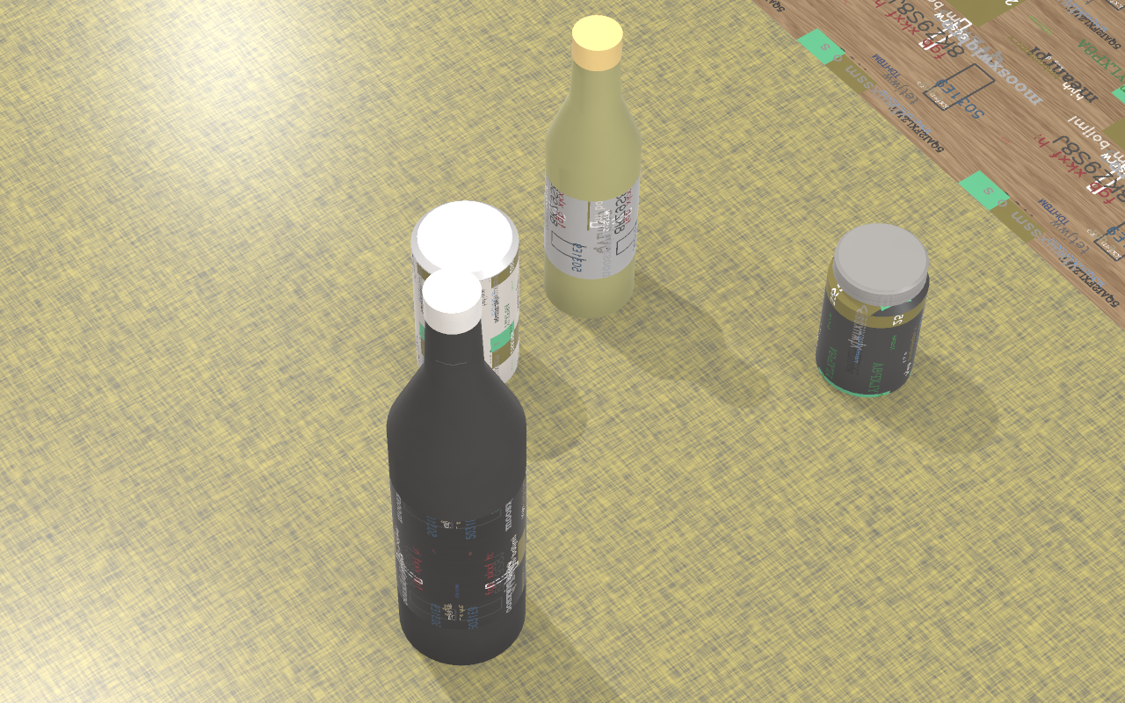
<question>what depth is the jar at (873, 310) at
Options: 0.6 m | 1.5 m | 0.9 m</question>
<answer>1.5 m</answer>
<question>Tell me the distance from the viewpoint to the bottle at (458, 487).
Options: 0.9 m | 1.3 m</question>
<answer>1.3 m</answer>
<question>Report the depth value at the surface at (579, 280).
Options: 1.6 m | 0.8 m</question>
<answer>1.6 m</answer>
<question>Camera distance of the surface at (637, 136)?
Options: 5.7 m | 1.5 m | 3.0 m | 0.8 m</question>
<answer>1.5 m</answer>
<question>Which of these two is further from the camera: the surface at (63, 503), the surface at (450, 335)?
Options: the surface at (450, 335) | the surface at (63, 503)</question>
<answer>the surface at (63, 503)</answer>
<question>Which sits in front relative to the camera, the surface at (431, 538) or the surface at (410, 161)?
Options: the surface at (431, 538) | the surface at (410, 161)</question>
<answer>the surface at (431, 538)</answer>
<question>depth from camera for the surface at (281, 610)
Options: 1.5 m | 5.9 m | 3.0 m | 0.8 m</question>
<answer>1.5 m</answer>
